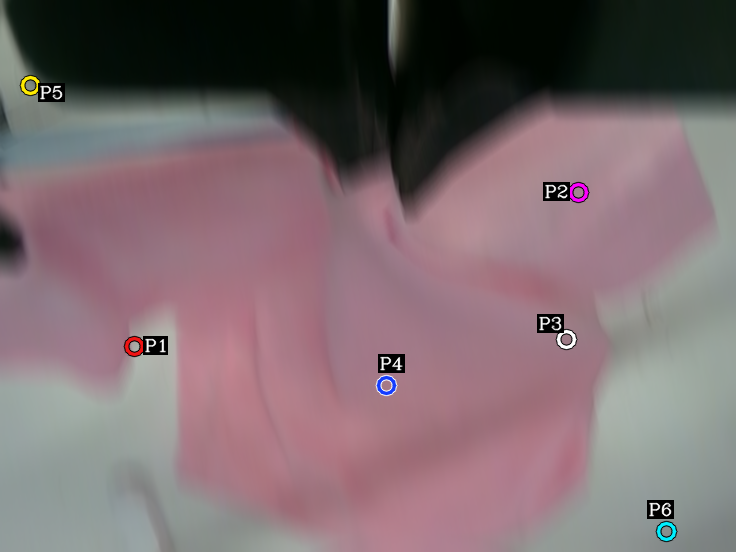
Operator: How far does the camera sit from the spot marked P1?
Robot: 49.9 centimetres
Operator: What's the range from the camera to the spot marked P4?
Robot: 46.5 centimetres
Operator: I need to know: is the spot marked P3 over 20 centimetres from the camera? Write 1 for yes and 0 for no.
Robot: 1
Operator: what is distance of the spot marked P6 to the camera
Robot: 45.0 centimetres
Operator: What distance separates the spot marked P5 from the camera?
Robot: 51.4 centimetres
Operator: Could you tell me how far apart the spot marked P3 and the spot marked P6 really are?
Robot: 18.3 centimetres
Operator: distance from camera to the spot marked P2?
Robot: 25.8 centimetres
